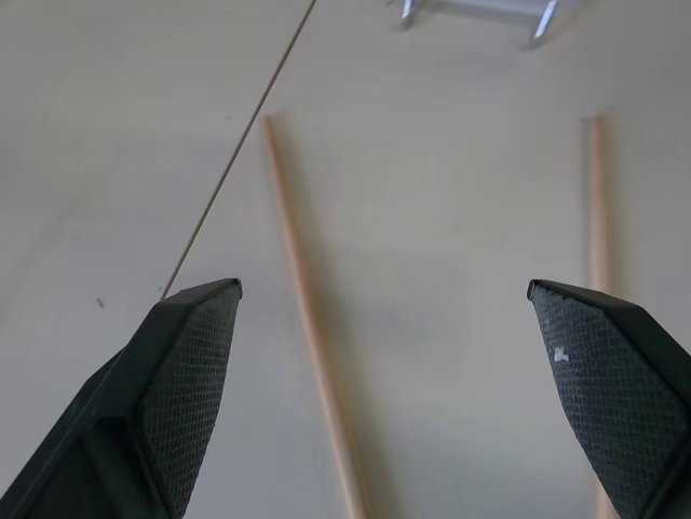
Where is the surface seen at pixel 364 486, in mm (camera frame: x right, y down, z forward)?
(6, 73, 139)

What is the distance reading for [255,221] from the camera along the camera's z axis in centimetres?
16.8

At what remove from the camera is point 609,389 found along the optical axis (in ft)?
0.242

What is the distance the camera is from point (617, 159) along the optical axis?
15.8 cm

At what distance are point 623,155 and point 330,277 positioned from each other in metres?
0.119

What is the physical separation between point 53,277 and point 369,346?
130mm

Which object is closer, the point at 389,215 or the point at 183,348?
the point at 183,348

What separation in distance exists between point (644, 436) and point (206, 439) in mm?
73

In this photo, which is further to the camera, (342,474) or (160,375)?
(342,474)

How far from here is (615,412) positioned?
0.237ft

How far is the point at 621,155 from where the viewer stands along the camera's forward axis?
6.23 inches

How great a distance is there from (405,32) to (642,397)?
0.556 ft

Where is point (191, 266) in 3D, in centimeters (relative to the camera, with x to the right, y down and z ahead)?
(-5.9, 0.2, 16.6)

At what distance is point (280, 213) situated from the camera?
0.168 meters

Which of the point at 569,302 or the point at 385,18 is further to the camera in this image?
the point at 385,18

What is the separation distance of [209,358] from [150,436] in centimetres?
2.2

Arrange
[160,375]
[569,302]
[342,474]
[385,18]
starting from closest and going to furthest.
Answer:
[160,375]
[569,302]
[342,474]
[385,18]

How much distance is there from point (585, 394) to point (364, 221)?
0.328 ft

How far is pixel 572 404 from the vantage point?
0.087m

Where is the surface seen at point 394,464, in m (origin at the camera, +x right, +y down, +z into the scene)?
(0.016, 0.066, 0.140)

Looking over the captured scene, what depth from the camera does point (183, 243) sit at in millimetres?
169

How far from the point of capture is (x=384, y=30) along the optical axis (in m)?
0.185

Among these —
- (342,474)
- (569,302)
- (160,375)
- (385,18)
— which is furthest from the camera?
(385,18)
